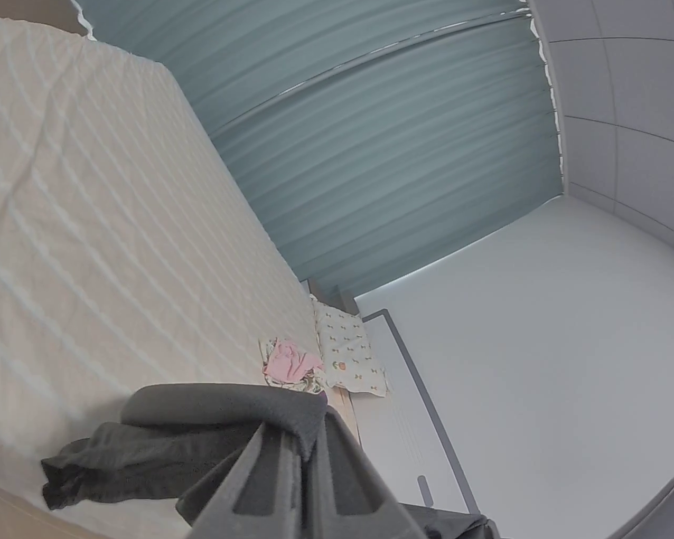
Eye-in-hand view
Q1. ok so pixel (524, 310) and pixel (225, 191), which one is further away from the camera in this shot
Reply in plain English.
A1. The more distant is pixel (524, 310).

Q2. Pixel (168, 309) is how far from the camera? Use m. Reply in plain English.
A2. The camera is 0.488 m from pixel (168, 309).

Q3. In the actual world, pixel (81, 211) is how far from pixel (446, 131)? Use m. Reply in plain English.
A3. Roughly 2.078 m in a straight line.

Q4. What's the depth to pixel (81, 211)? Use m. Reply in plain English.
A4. Estimated at 0.341 m.

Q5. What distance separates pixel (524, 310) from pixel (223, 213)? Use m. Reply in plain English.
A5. It's about 1.788 m.

